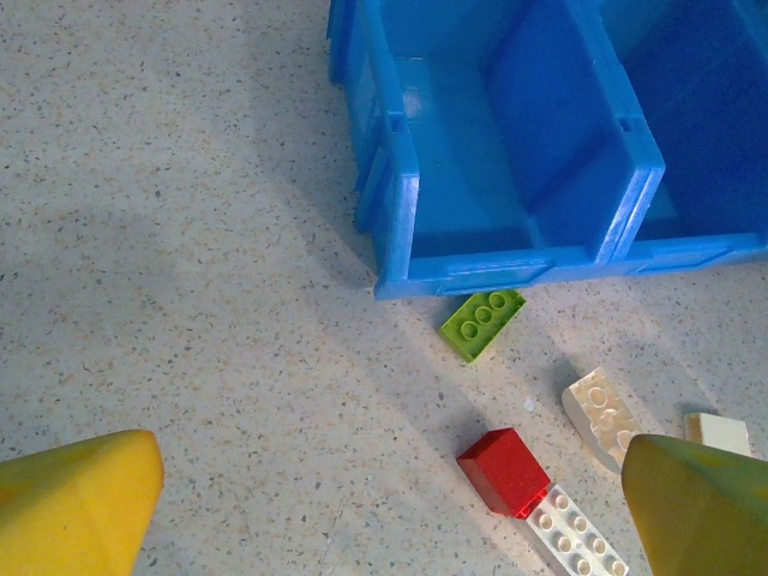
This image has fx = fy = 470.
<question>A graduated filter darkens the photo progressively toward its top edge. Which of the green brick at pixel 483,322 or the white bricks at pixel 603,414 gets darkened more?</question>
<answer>The green brick</answer>
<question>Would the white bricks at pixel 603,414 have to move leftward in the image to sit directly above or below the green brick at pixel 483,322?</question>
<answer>Yes</answer>
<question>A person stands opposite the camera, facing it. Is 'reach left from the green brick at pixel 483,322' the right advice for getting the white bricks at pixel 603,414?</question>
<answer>Yes</answer>
